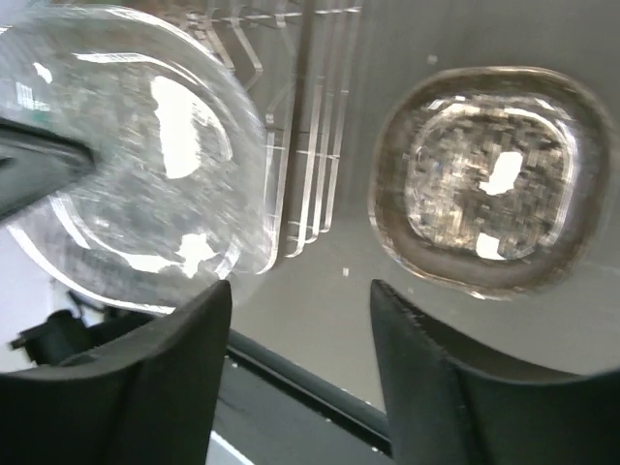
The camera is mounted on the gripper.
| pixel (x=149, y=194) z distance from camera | 174 millimetres |
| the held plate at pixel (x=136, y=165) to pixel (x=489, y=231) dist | 226 millimetres |
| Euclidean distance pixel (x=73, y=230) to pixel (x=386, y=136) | 228 millimetres |
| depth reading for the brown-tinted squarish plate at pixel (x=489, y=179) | 258 millimetres |
